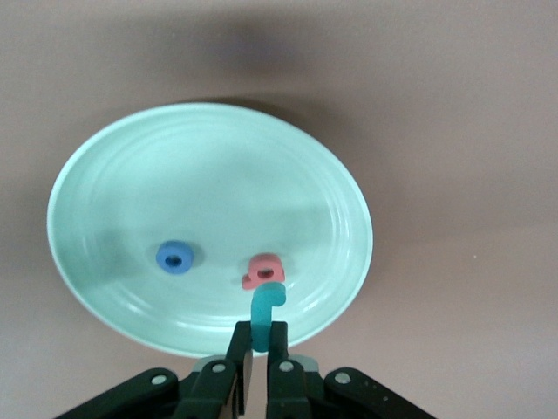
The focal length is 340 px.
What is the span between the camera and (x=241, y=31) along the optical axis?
17.0 cm

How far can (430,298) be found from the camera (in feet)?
0.918

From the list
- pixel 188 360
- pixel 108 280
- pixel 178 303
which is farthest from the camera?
pixel 188 360

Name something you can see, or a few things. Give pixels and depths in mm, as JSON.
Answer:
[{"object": "green plate", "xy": [208, 174], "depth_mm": 205}]

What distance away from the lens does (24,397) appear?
32.4 cm

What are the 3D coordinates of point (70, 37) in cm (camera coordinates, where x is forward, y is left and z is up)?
(16.7, 10.6, 8.8)

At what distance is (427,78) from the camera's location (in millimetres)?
187

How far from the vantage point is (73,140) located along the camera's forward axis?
196 mm

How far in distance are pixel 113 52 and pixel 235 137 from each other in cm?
7.5

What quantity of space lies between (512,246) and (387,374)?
0.172 meters

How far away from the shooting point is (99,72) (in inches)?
6.95

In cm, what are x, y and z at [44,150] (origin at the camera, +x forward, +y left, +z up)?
(19.7, 13.9, 3.7)

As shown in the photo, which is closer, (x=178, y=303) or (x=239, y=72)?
(x=239, y=72)

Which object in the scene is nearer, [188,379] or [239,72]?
[188,379]

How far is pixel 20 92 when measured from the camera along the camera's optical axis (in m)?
0.180

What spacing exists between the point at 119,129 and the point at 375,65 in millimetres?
138

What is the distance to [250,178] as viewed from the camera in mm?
208

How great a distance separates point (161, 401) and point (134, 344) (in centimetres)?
21.5
